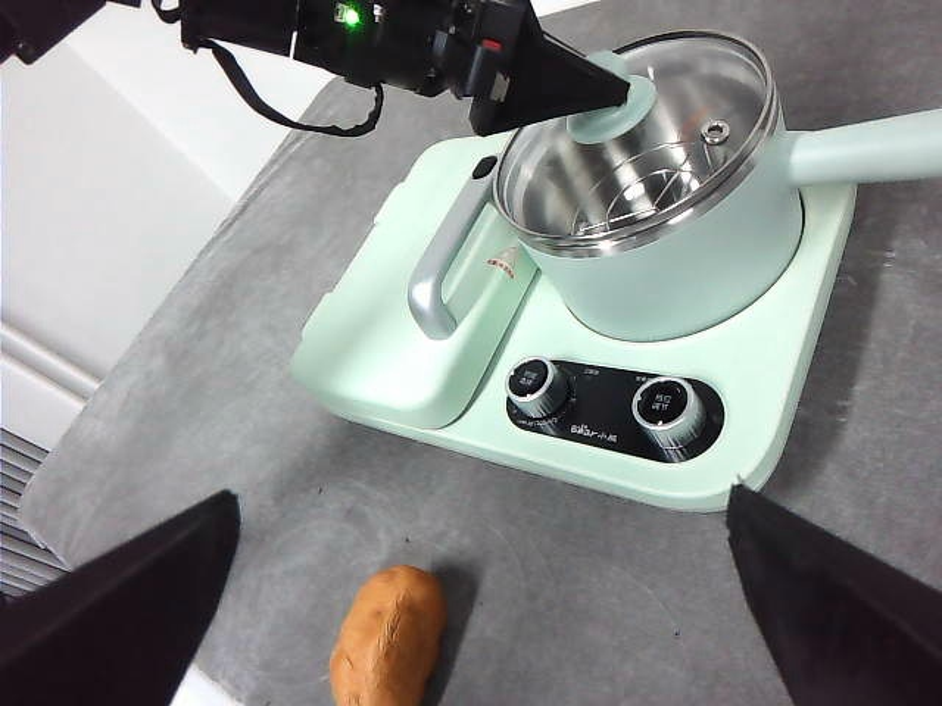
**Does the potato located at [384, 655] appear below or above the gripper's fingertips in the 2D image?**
Below.

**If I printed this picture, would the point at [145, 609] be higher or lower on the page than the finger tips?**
Lower.

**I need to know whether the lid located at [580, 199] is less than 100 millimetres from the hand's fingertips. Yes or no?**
No.

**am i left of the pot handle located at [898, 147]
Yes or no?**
Yes.

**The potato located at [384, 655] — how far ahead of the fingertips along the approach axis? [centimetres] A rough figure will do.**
18 centimetres.

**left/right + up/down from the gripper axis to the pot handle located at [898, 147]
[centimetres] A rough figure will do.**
Right: 19 centimetres, up: 5 centimetres.

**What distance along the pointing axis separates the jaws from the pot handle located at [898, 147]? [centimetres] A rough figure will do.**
21 centimetres.

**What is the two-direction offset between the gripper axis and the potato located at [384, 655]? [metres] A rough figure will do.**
Left: 0.06 metres, down: 0.22 metres.

